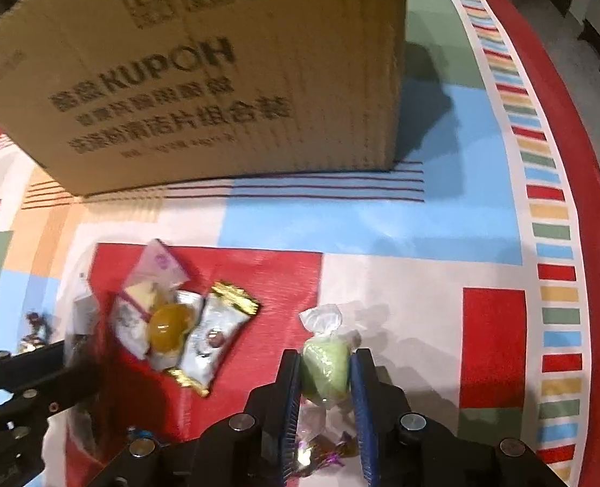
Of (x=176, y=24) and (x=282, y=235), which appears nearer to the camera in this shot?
(x=176, y=24)

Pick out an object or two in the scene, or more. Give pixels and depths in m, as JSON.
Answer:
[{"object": "colourful tablecloth", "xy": [375, 227], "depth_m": 0.170}, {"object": "silver packet", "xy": [213, 340], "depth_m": 0.151}]

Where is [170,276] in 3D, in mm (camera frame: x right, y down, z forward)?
(-69, 16, 166)

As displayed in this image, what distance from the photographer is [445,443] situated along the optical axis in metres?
0.064

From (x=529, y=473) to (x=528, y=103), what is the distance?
243mm

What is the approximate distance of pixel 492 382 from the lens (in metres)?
0.128

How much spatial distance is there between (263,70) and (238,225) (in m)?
0.091

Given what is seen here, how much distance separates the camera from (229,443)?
0.068 m

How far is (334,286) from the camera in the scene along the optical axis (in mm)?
162

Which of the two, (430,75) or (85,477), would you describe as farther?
(430,75)

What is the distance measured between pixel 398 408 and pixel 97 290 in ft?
0.637

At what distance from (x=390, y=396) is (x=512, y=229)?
12.5cm

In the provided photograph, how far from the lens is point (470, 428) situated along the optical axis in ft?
0.401

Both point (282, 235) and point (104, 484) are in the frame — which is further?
point (282, 235)

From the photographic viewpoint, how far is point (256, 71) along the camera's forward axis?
0.119 m

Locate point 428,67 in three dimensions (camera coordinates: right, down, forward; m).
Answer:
(0.095, -0.138, 0.215)

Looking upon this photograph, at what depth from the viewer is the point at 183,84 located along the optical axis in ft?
0.410

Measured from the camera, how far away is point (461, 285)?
5.90 inches
